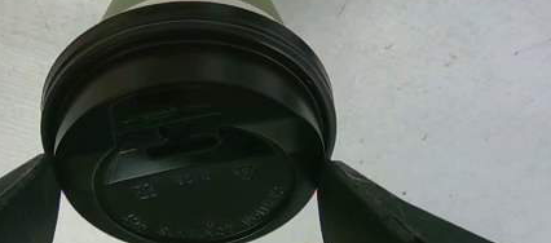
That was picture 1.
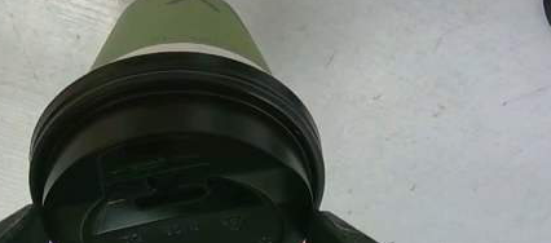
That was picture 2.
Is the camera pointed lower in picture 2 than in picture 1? No
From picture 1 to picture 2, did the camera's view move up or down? Up
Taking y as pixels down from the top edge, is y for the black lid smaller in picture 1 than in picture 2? Yes
